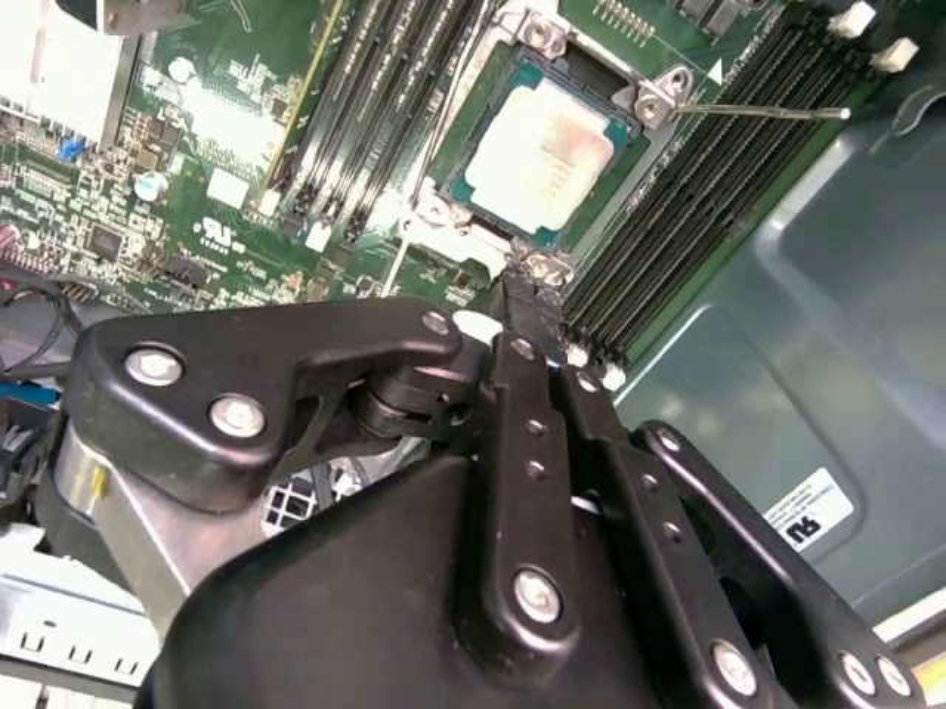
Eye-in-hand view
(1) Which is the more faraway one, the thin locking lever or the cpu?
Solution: The cpu
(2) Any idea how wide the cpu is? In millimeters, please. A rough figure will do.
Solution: Approx. 44 mm
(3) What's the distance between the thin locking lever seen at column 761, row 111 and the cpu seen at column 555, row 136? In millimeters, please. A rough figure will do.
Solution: Approx. 67 mm
